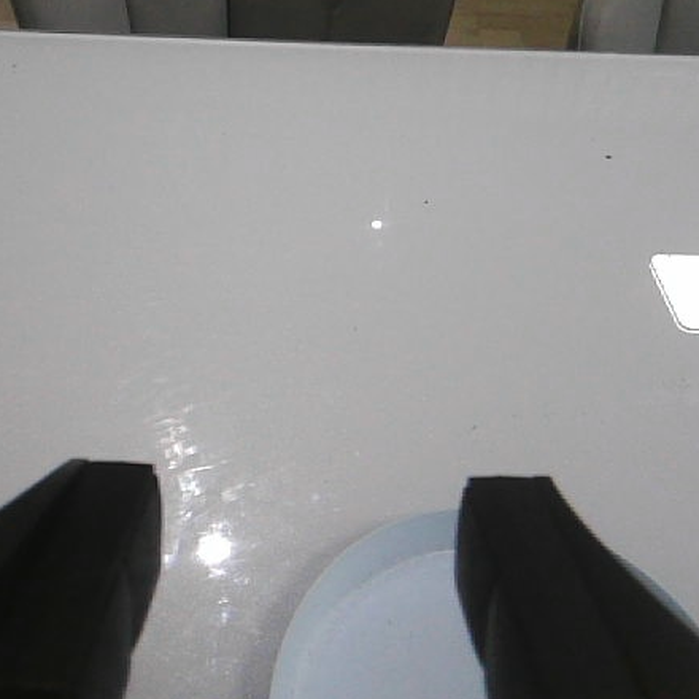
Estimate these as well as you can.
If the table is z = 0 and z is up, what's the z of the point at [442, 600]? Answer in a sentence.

Its height is 0.0 centimeters.

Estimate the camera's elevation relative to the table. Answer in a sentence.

The camera is at 32.6 centimeters.

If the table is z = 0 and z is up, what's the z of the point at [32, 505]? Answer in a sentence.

It's 24.0 centimeters up.

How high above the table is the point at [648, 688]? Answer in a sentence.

Its height is 25.3 centimeters.

